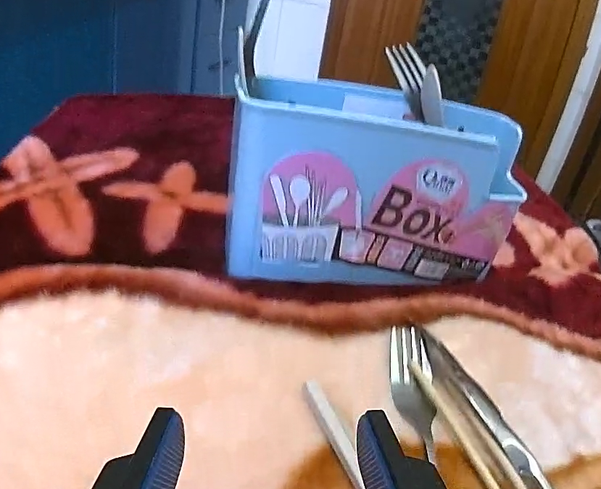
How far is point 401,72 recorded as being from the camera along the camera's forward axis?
0.900 feet

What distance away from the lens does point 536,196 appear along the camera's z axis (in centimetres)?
45.6

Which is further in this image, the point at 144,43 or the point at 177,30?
the point at 177,30

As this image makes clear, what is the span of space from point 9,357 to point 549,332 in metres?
0.33

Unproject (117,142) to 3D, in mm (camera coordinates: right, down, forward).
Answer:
(-166, -97, 380)

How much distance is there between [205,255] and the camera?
0.898ft

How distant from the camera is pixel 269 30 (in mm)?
1503

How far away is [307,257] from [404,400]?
10.0cm

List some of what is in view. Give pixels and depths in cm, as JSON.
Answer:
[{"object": "peach-and-maroon fleece blanket", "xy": [67, 388], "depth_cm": 17.7}]

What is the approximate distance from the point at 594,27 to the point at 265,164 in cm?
153.1

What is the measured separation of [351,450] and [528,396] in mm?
117

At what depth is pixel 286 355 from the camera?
0.708 feet

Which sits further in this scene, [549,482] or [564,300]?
[564,300]

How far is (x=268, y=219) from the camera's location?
245 mm

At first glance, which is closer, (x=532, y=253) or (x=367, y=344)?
(x=367, y=344)

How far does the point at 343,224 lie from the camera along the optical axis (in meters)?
0.25

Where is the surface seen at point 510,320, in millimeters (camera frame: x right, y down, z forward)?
(139, 46, 271)

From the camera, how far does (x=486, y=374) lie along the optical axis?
0.23 meters
